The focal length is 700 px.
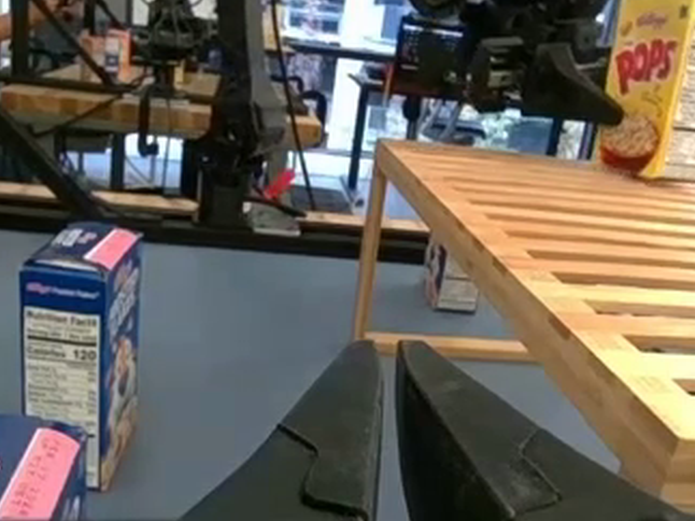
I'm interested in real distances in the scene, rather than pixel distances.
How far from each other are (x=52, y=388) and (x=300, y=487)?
1.022 feet

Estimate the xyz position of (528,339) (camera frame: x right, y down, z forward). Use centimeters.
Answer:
(5.9, 2.6, 23.2)

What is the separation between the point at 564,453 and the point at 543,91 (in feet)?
1.635

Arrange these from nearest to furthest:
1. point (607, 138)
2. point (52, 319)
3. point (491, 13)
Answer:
point (52, 319), point (607, 138), point (491, 13)

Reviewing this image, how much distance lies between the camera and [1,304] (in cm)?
54.7

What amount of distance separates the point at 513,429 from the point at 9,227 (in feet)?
2.494

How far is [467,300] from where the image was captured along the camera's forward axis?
66.9cm

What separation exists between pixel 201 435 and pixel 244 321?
17.2 centimetres

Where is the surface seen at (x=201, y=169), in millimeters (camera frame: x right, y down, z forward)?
(-159, -99, 758)

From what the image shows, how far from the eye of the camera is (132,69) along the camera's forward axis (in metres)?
2.094

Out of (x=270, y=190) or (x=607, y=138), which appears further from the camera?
(x=270, y=190)

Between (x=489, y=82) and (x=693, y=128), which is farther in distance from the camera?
(x=489, y=82)

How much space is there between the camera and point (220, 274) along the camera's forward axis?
2.239ft

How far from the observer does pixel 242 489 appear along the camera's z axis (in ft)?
0.206

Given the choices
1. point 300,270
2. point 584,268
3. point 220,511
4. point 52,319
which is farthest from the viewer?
point 300,270

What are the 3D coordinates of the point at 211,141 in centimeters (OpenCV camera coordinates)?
(-14.2, -12.4, 72.8)

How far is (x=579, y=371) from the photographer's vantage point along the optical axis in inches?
7.77

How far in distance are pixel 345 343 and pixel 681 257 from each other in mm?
318

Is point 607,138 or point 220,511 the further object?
point 607,138

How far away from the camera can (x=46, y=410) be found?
1.122 feet

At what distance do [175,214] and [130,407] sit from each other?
1.386 feet

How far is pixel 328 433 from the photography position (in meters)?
0.074

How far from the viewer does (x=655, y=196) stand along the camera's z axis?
16.91 inches
